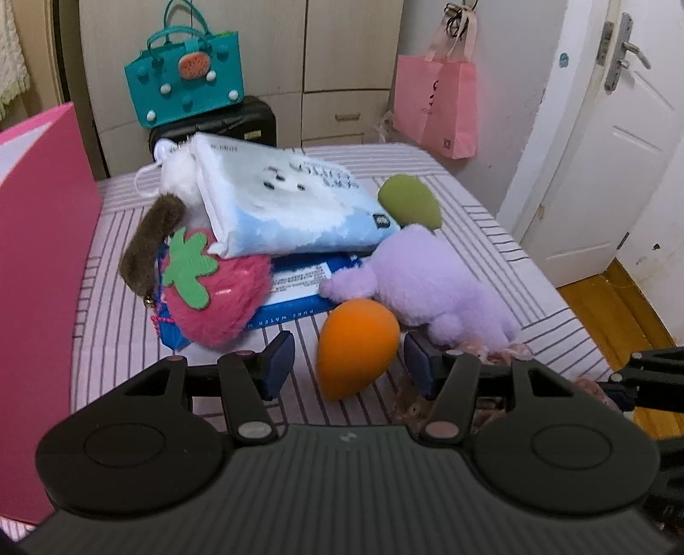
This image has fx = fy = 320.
### Let me know the depth of the spot at [437, 46].
about 73.8 cm

### Which is closer: the spot at [561, 213], the spot at [269, 165]?
the spot at [269, 165]

### which one closer to camera, the spot at [499, 330] or the spot at [256, 62]?
the spot at [499, 330]

### Would you say the spot at [191, 352] sits under 40 cm away from the camera? Return a boolean.
true

### What's the distance from my viewpoint to the spot at [364, 357]?
about 12.9 cm

### What's the length of the vector from the spot at [499, 330] to the spot at [561, 213]?
about 84.4 cm

